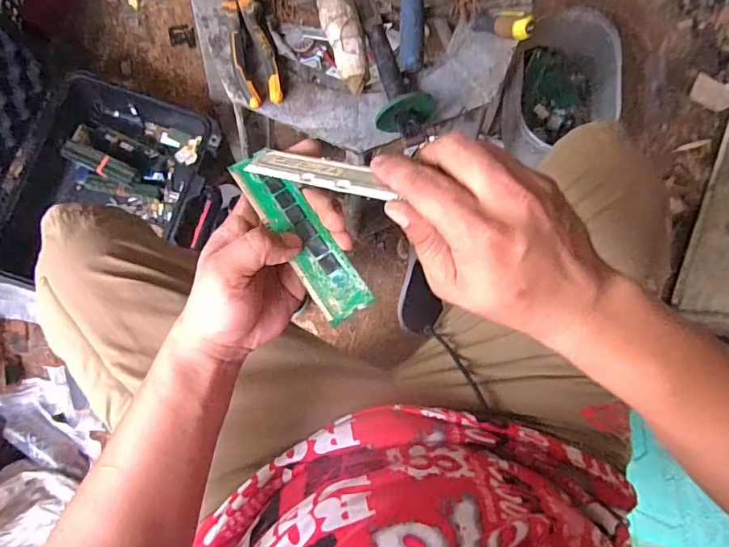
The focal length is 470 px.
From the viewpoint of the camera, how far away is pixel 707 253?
831mm

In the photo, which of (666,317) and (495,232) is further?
(666,317)

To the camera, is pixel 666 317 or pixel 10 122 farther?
pixel 10 122

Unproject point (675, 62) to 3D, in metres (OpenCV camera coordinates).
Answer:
(0.585, -0.401, 0.911)

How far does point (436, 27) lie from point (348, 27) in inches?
4.13

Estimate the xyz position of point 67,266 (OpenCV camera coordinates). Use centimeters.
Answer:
(-25.0, -0.6, 38.5)

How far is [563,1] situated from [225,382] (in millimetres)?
955

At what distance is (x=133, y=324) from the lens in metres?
0.394

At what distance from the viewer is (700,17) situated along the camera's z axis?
976 millimetres

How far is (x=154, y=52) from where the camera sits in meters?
0.872

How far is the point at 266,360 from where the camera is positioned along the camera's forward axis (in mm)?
407

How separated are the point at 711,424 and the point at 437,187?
0.618 ft

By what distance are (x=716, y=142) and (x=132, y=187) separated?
3.515ft

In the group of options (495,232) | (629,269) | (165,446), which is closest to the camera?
(495,232)

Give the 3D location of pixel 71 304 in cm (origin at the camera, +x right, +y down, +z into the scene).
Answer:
(-24.7, 2.6, 38.5)

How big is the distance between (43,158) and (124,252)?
52.6 cm

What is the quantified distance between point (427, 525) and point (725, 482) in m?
0.164

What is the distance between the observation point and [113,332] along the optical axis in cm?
38.9

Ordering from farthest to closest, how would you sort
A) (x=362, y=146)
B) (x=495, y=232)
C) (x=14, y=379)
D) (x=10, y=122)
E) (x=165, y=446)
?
1. (x=14, y=379)
2. (x=10, y=122)
3. (x=362, y=146)
4. (x=165, y=446)
5. (x=495, y=232)

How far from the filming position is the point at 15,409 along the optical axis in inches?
31.79

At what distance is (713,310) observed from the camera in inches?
30.78

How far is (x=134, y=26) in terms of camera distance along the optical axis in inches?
34.97
